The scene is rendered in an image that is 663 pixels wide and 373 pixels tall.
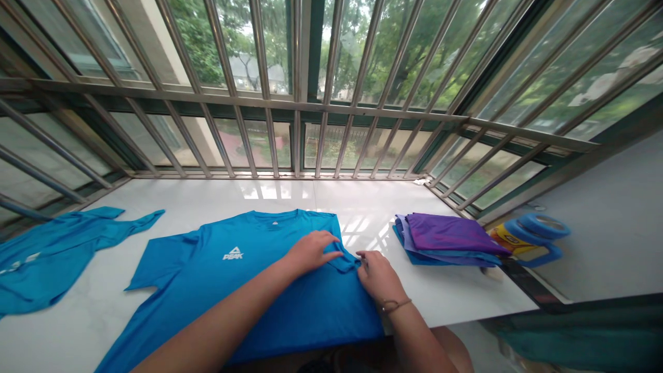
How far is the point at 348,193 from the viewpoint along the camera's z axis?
0.982 metres

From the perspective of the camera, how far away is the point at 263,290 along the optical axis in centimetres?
29.6

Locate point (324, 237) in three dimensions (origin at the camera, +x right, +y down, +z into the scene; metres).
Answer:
(-0.018, 0.177, 0.434)

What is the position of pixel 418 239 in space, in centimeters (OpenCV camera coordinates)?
(24.5, 19.8, 47.3)

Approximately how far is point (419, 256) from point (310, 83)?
31.96 inches

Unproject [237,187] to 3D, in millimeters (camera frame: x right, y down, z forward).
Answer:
(-447, 3, 753)

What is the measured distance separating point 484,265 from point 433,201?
16.36 inches

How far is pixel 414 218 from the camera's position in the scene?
53.7cm

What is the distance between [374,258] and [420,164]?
2.595 feet

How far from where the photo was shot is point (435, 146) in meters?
0.863

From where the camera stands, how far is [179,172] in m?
0.691

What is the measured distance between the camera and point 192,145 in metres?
0.600

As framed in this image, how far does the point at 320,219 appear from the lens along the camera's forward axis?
0.613 meters

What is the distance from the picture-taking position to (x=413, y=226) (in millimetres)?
508

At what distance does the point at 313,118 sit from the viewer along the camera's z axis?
0.662m

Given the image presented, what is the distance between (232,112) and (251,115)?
0.065 metres
